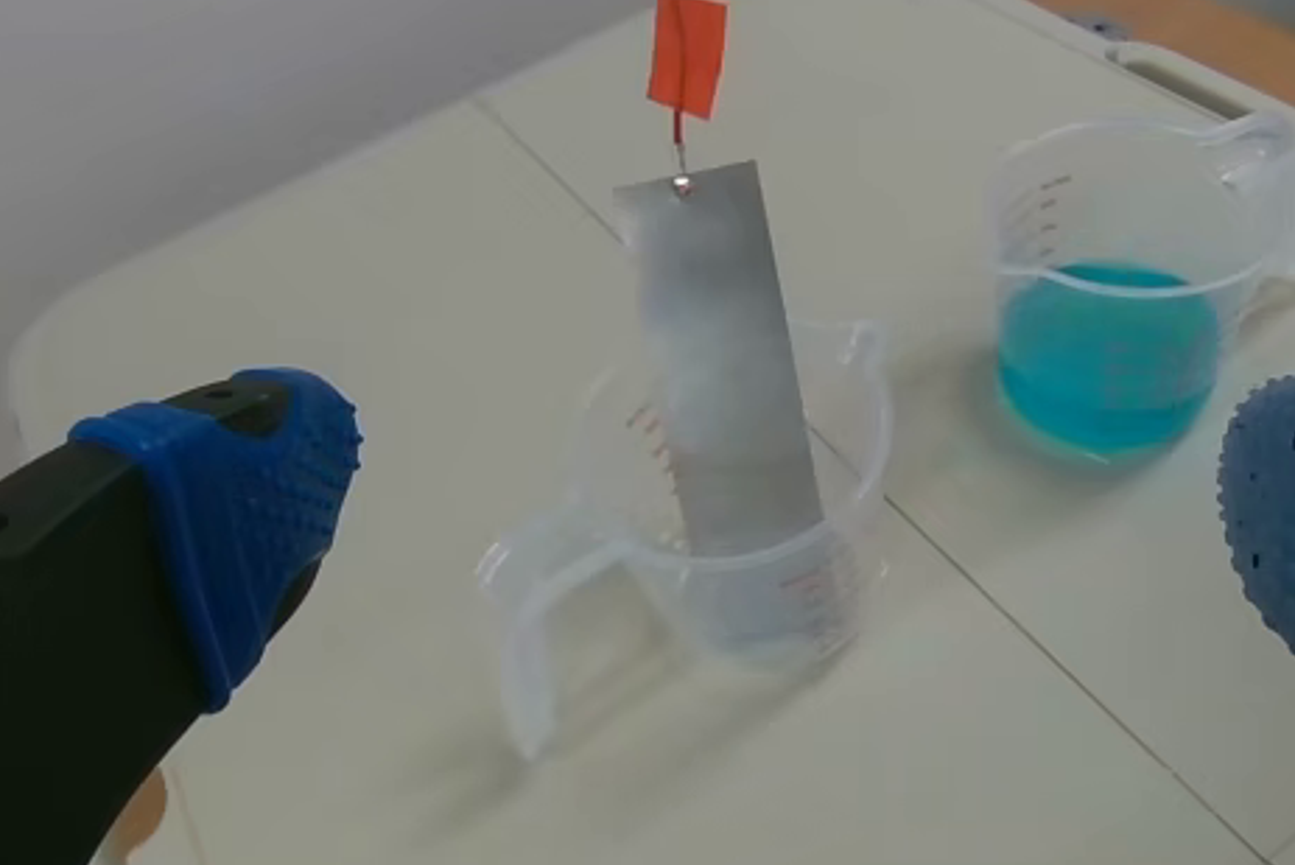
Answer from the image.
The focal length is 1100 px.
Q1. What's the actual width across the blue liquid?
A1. 2.8 inches

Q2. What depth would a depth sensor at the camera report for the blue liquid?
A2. 14.4 inches

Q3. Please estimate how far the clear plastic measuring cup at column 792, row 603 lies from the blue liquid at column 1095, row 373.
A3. 5.2 inches

